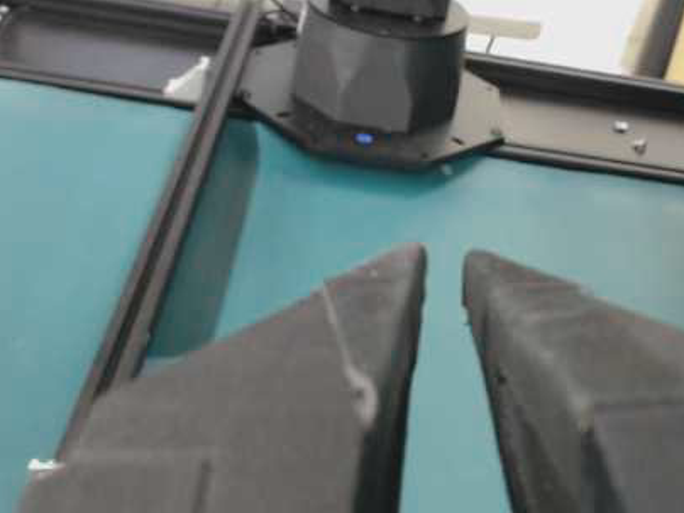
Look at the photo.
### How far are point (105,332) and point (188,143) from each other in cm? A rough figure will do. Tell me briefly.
The straight-line distance between point (105,332) and point (188,143) is 21 centimetres.

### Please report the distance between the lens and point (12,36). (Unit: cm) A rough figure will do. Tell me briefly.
In camera coordinates, point (12,36) has a depth of 87 centimetres.

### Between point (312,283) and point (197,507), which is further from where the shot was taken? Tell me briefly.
Of point (197,507) and point (312,283), the camera is farther from point (312,283).

